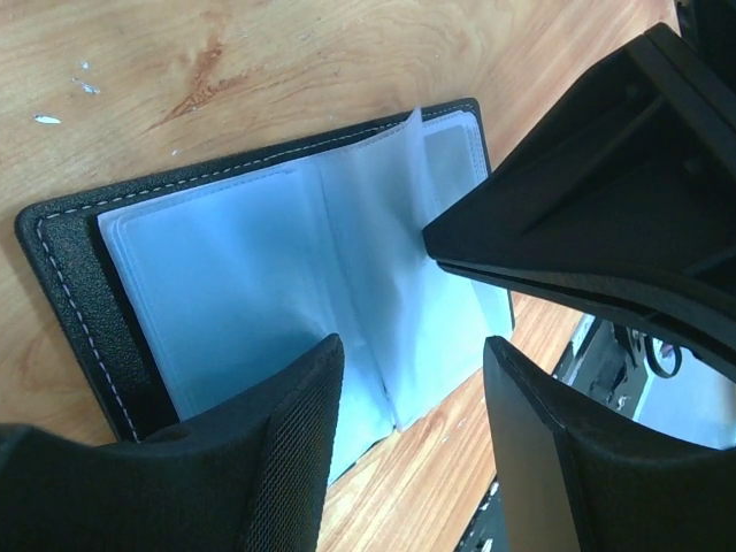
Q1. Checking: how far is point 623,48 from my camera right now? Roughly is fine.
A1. 12 cm

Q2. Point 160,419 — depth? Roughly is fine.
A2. 12 cm

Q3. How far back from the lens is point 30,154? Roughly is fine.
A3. 11 cm

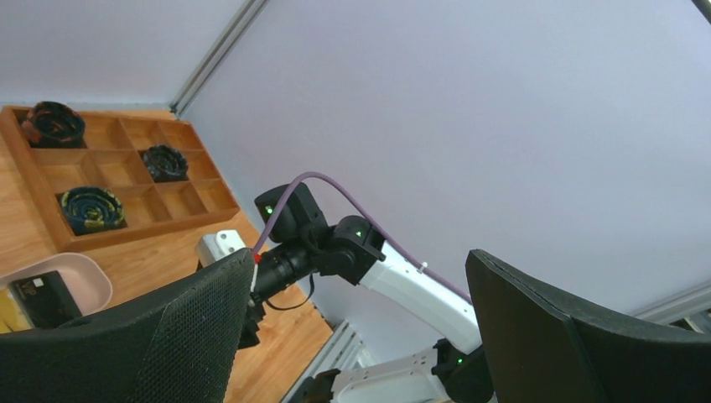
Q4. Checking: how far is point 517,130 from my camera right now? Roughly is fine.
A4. 70 cm

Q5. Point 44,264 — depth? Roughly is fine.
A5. 51 cm

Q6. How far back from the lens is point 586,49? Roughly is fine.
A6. 64 cm

